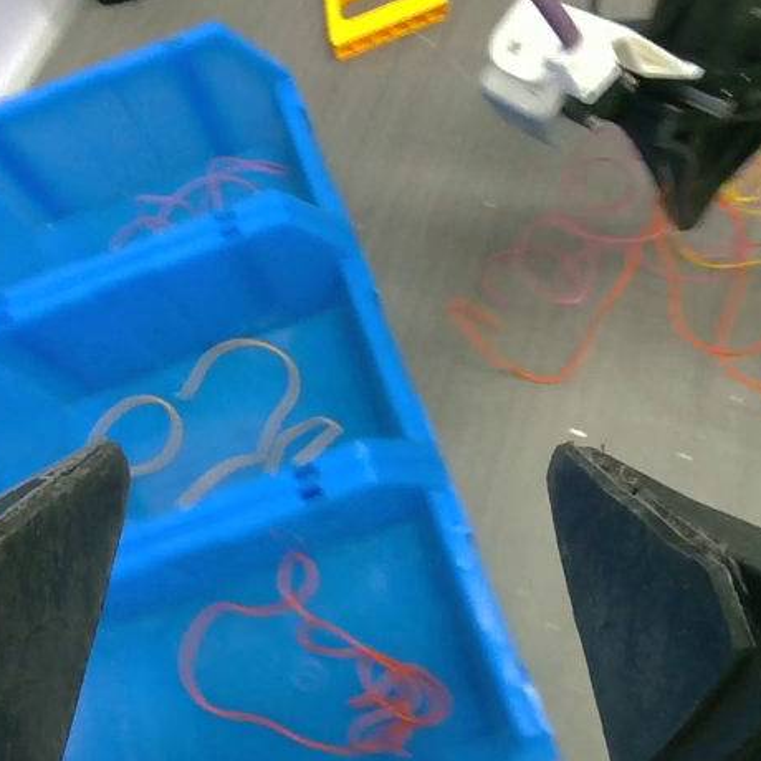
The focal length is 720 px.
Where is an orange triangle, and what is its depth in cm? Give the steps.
Pixel: (359, 32)
Endpoints: (327, 15), (447, 2)
Apparent size = sqrt((447 - 327)^2 + (15 - 2)^2) = 121 px
Real size ≈ 9.6 cm
Depth = focal length * real size / apparent size = 720 * 9.6 / 121 = 57.1 cm
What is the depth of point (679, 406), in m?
0.435
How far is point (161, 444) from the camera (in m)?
0.469
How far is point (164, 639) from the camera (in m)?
0.422
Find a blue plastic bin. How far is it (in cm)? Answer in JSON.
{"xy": [48, 164], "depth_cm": 49.7}
